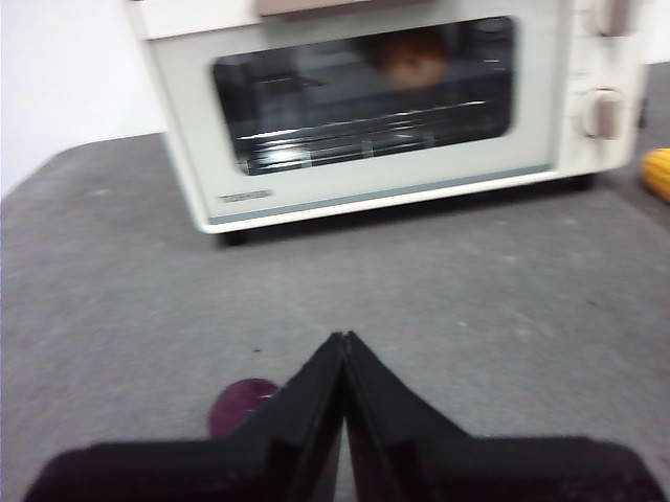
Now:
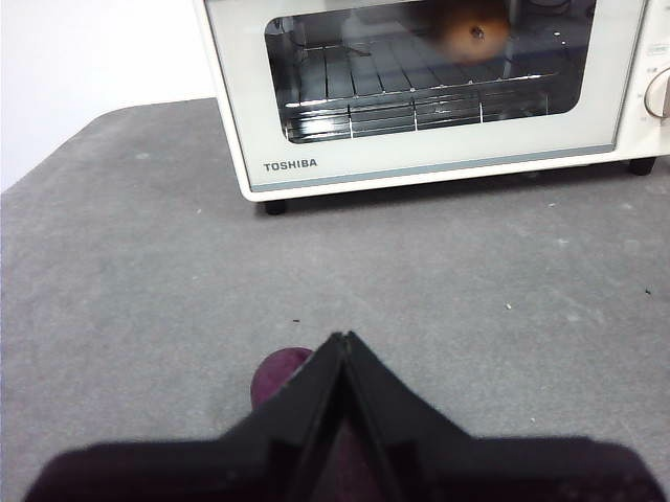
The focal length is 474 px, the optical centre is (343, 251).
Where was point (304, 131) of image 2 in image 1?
[260, 161]
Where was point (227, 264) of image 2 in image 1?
[188, 297]
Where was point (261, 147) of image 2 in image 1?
[217, 180]
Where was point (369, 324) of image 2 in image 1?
hidden
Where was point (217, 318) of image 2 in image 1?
[177, 353]
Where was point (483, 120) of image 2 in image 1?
[430, 146]
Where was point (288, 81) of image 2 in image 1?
[241, 113]
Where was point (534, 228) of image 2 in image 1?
[485, 247]
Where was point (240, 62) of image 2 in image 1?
[192, 99]
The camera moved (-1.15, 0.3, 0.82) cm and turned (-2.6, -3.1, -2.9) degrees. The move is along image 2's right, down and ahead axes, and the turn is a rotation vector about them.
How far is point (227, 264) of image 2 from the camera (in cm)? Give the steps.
Match in image 1: (188, 297)
Lens distortion: small
Without the rotation = (188, 297) rotated by (2.6, 3.1, 2.9) degrees = (215, 268)
Shift in x = 215 - 227 = -12 px
Pixels from centre = 215 - 343 = -128 px
Depth = (focal length * move right - pixels from centre * move ahead) / shift = (474 * (-1.15) - (-128) * 0.82) / (-12) = (-545.1 - (-104.96)) / (-12) = -440.14 / (-12) = 36.7 cm
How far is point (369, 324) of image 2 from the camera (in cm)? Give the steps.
Match in image 1: hidden, so can't triangulate
Depth by eye: about 29.5 cm
